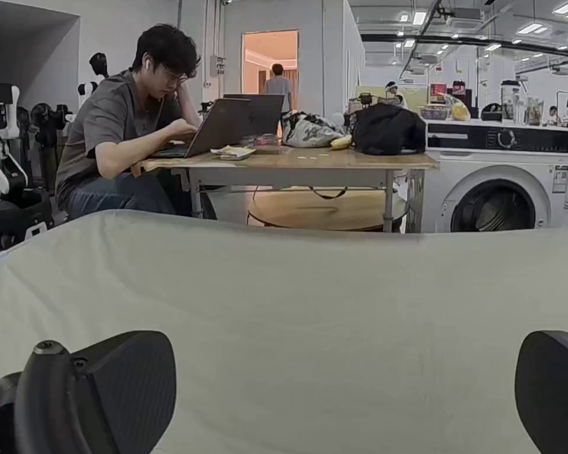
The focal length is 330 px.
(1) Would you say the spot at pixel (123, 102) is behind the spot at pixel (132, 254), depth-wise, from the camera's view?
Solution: yes
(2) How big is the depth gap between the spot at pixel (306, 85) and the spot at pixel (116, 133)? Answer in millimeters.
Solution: 4523 millimeters
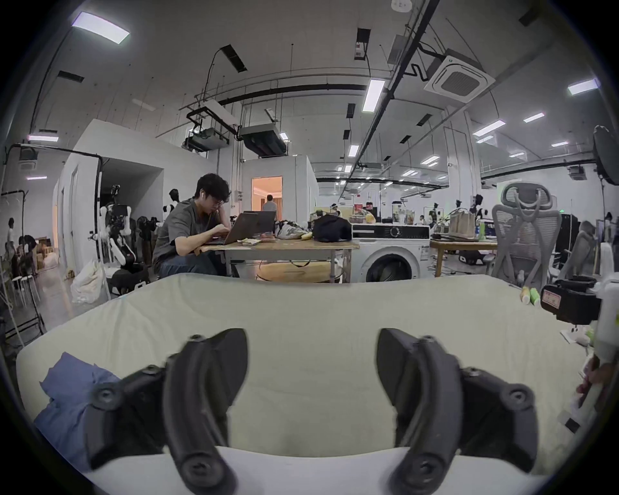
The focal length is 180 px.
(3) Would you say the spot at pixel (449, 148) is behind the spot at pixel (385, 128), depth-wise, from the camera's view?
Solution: no
